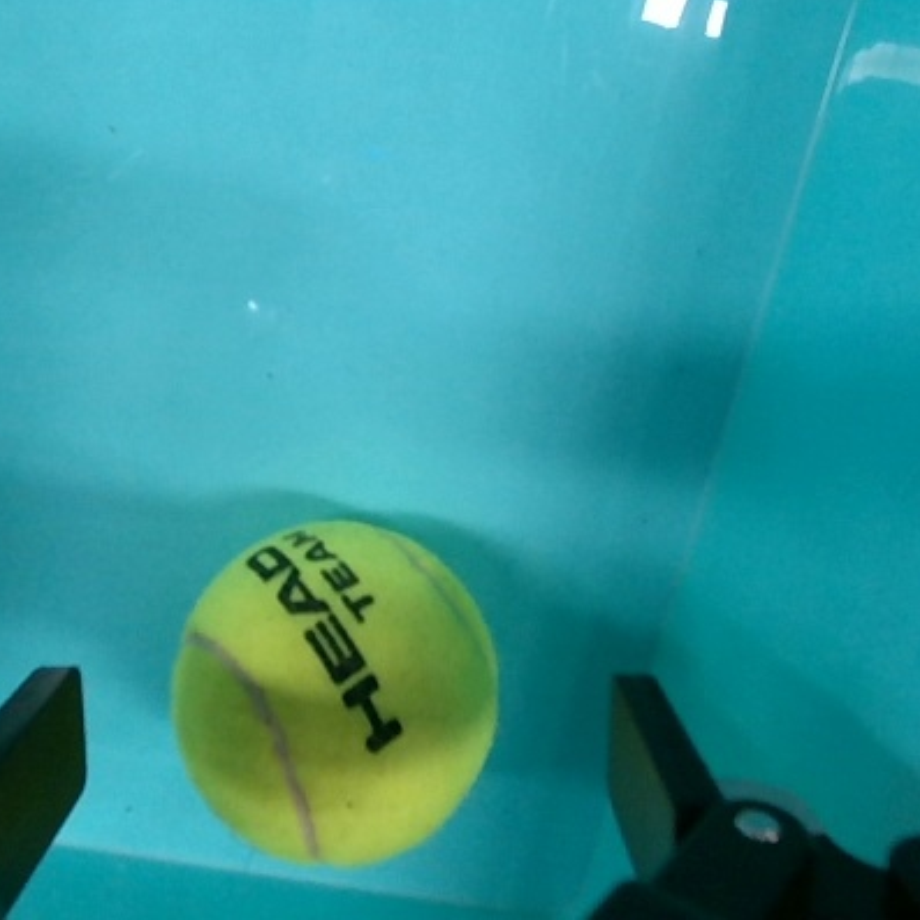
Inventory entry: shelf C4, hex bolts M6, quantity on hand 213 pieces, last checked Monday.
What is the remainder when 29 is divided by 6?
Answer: Five
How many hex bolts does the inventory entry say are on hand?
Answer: The entry lists 213 pieces on hand.
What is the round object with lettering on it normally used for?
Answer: Playing tennis
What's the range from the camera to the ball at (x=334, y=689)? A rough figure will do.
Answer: 15 centimetres.
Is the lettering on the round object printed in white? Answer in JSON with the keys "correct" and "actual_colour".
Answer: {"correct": false, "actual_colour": "black"}
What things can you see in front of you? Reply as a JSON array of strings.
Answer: ["tennis ball", "glossy turquoise surface", "two dark gripper fingers"]
